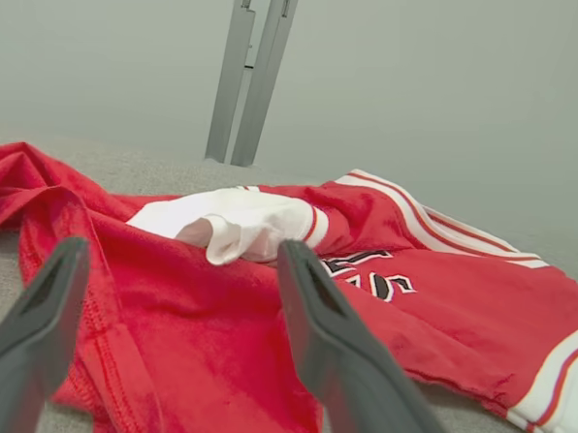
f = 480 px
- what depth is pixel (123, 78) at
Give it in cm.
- The depth is 66.0 cm.
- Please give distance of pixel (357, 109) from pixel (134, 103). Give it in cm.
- approx 33.2 cm
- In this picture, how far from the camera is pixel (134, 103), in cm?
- I'd estimate 68.1 cm.
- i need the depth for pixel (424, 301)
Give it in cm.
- Roughly 30.0 cm.
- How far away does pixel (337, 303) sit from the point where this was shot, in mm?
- Maybe 92 mm.
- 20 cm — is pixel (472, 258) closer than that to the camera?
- No.
